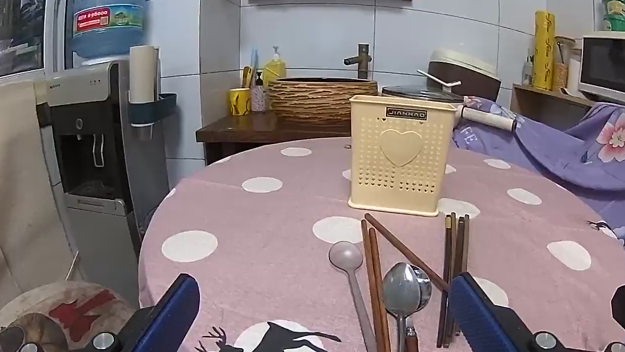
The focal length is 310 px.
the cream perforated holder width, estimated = 12.9 centimetres.
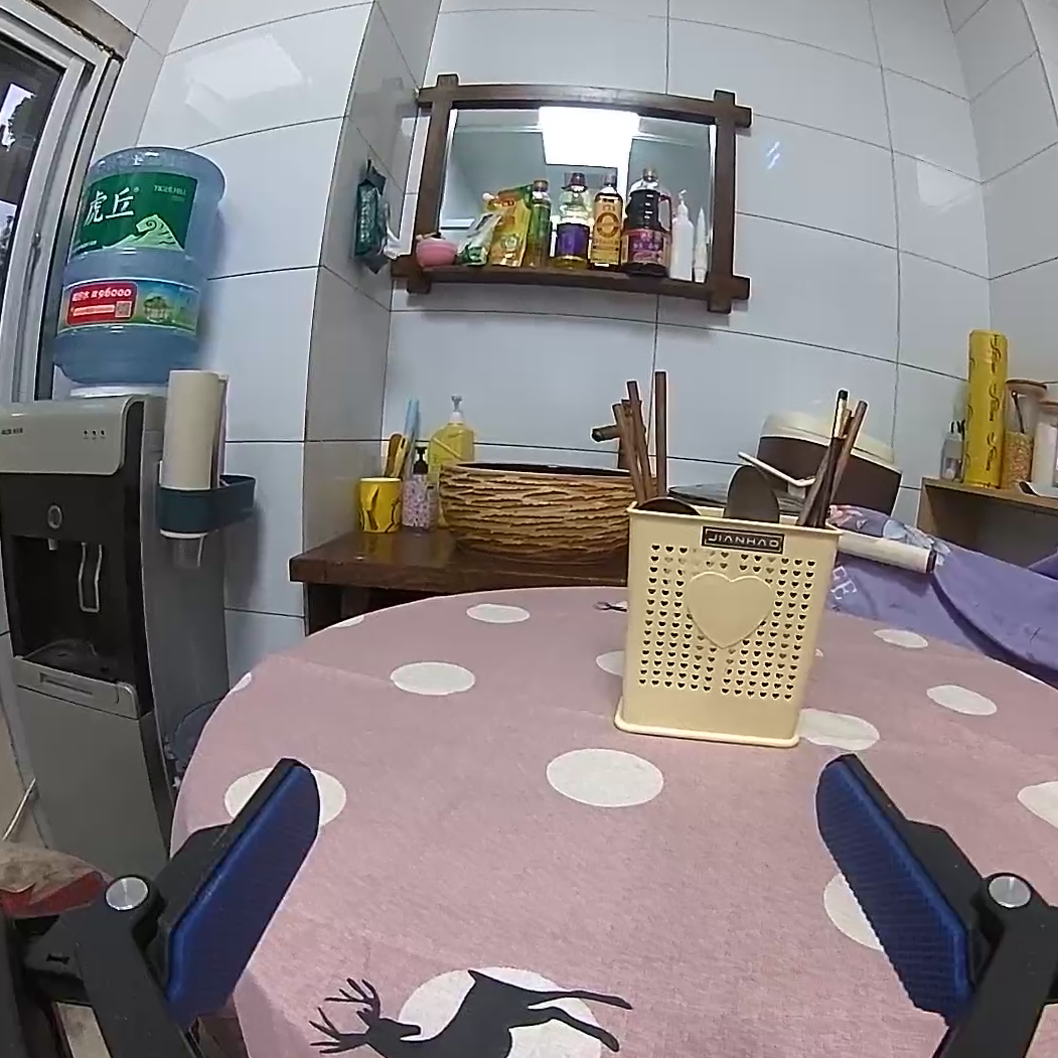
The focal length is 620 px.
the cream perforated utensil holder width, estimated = 12.9 centimetres.
